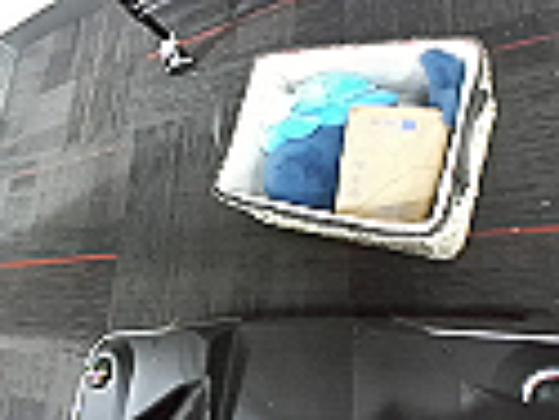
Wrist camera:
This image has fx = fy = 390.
Tell me the distance between the camera and pixel (431, 176). I need it in inches. Round it. Just the number.
22
Give me the direct distance from the brown packet at (395, 167) to pixel (78, 212). I need it in inches. Round it. Just the number.
38
distance camera the brown packet at (395, 167)
I need it in inches. Round it. Just the number.
22
Is it pixel (337, 176) or pixel (78, 212) that's closer to the camera?
pixel (337, 176)
